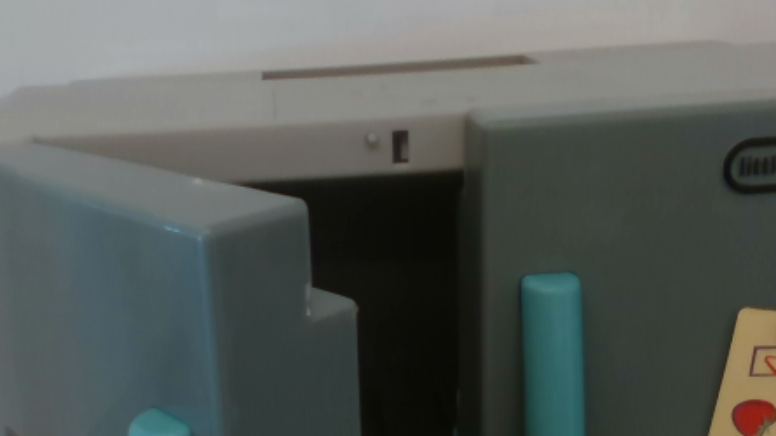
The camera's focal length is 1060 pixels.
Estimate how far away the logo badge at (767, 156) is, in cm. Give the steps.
Actual size: about 1.6 cm
Endpoints: (766, 138), (770, 190)
Apparent size = sqrt((770 - 766)^2 + (190 - 138)^2) = 52 px
Depth = focal length * actual size / apparent size = 1060 * 1.6 / 52 = 32.6 cm
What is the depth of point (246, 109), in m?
0.40
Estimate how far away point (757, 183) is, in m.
0.33
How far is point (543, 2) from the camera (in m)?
0.56
